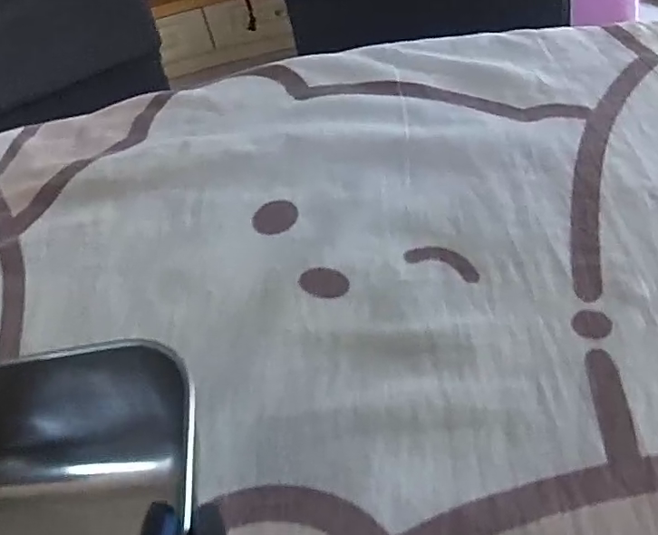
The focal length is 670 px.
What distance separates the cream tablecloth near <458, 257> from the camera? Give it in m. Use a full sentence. The cream tablecloth near <458, 257> appears at a camera distance of 0.253 meters.
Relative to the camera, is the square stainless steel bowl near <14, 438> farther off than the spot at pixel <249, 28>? No
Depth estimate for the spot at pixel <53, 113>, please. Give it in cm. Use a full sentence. Relative to the camera, the spot at pixel <53, 113> sits at a depth of 76.3 centimeters.
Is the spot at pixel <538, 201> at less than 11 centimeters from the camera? No
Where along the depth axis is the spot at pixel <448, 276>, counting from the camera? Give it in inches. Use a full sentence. The camera is separated from the spot at pixel <448, 276> by 9.8 inches.
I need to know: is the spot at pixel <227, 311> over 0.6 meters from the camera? No
